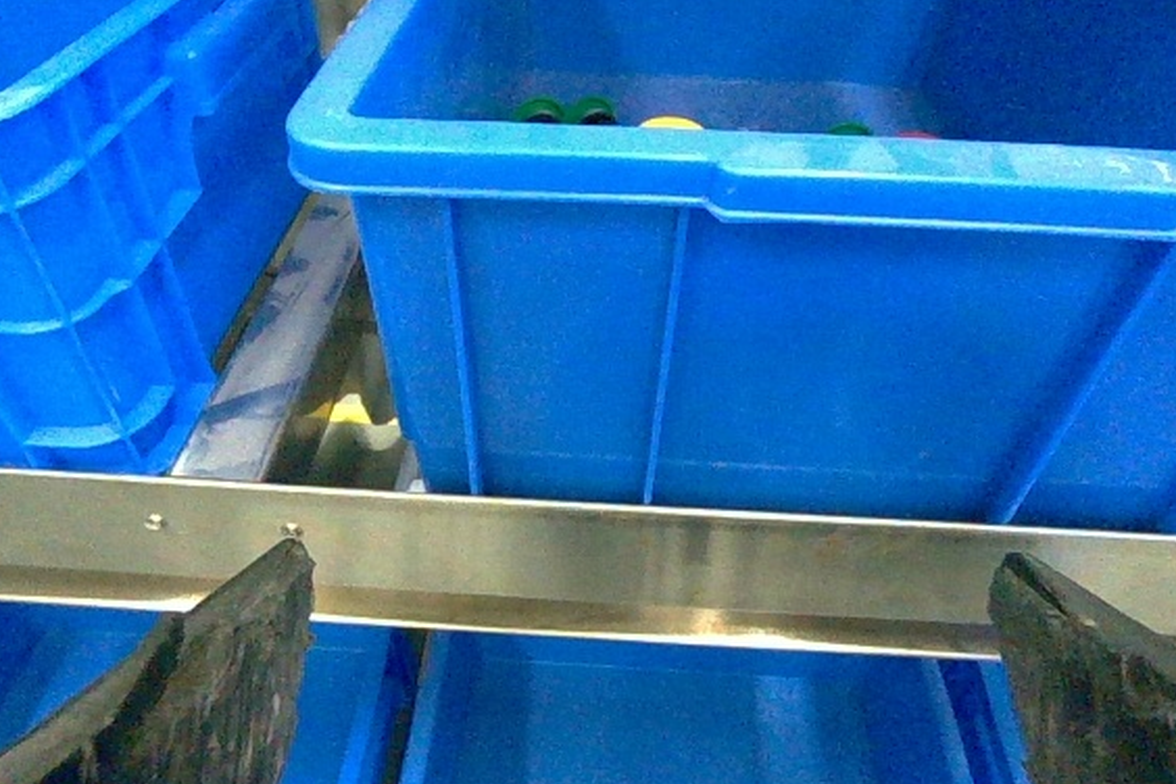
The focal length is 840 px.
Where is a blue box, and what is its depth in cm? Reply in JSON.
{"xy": [561, 757], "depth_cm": 79.8}
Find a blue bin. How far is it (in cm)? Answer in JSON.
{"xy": [766, 313], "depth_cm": 24.8}
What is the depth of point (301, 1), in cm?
44.7
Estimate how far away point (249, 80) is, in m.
0.38
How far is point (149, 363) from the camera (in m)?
0.32
